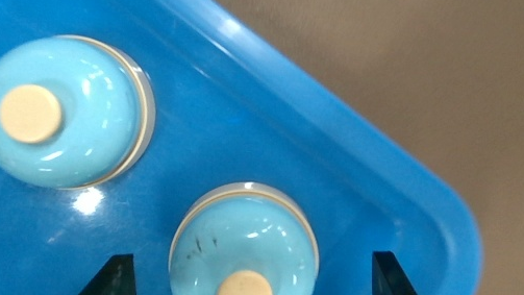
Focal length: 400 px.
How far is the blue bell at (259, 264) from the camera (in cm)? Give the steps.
Physical span ~ 5.9 cm
Edge pixels: (169, 264), (318, 264)
Span in pixels = 318 - 169 = 149 px
Depth = focal length * physical span / span in pixels = 400 * 5.9 / 149 = 15.8 cm
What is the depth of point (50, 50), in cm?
14.7
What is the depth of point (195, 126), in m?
0.183
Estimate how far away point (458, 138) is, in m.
0.193
